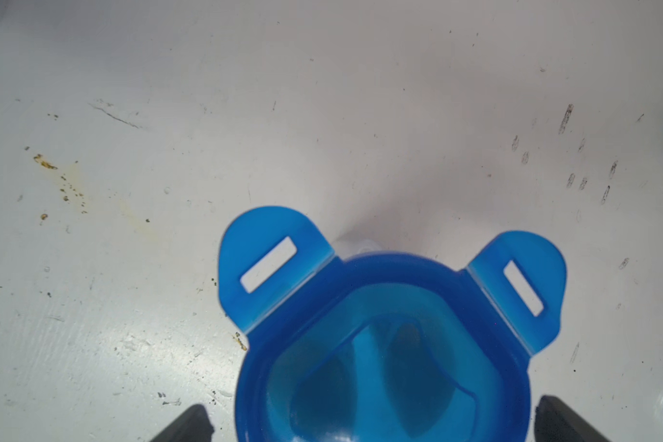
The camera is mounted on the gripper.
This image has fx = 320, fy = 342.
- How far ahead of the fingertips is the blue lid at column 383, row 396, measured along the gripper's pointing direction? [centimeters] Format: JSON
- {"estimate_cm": 0.9}
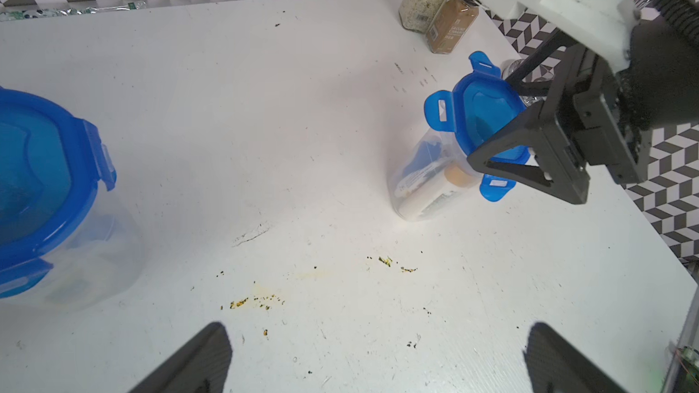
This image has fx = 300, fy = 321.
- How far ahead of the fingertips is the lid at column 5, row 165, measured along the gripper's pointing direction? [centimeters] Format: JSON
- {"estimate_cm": 5.4}
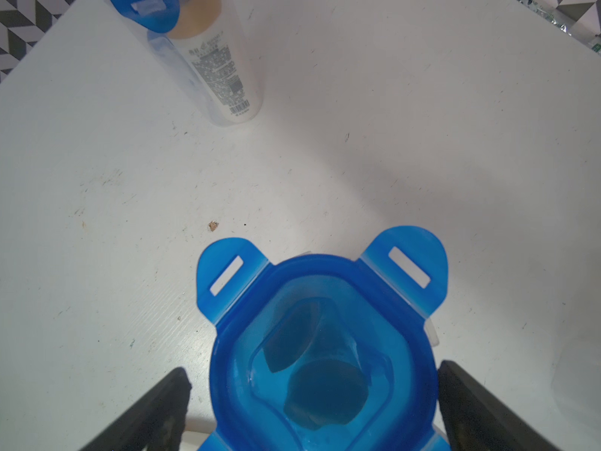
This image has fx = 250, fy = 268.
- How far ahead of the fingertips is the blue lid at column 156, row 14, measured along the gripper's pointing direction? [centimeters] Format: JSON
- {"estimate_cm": 12.0}
